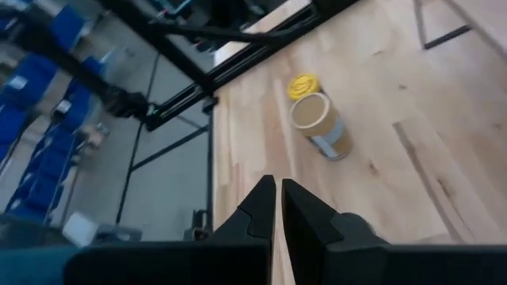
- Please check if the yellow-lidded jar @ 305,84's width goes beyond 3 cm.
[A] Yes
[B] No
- A
